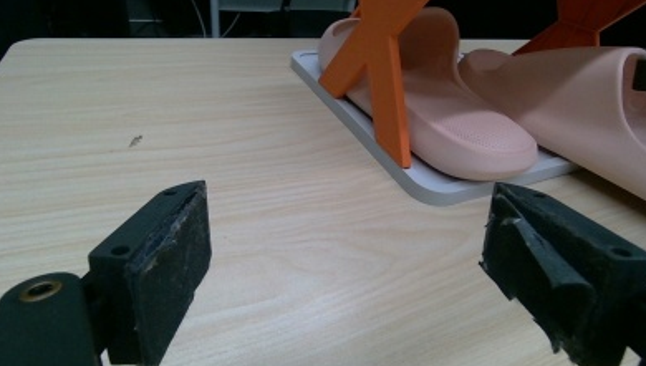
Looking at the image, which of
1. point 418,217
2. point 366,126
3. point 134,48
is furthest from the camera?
point 134,48

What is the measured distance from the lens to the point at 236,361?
150 millimetres

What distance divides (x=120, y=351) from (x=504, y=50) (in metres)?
0.645

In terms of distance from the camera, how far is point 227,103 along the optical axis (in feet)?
1.045

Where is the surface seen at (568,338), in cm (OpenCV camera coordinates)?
(4.8, 3.0, 6.9)

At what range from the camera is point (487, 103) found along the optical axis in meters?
0.300

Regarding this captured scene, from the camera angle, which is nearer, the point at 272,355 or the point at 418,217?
the point at 272,355

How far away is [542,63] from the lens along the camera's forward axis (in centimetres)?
29.7

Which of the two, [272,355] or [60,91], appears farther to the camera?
[60,91]

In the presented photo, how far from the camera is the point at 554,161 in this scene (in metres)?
0.294

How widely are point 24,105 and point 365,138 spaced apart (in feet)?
0.886

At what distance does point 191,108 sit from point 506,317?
274mm

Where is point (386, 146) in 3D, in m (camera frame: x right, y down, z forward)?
(0.047, -0.027, 0.265)

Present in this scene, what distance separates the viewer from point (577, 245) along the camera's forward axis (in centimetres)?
7.1

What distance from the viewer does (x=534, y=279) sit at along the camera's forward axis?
78 mm

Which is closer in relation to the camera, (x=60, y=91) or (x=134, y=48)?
(x=60, y=91)

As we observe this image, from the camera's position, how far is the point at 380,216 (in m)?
0.231

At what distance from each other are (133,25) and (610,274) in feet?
7.880

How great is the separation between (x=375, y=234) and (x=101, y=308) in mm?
171

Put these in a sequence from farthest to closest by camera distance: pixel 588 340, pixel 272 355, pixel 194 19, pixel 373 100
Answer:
pixel 194 19, pixel 373 100, pixel 272 355, pixel 588 340

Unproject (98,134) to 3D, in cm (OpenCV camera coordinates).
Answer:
(-16.4, -3.5, 25.9)

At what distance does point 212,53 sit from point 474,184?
31.2 cm

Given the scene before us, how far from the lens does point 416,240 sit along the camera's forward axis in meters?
0.218
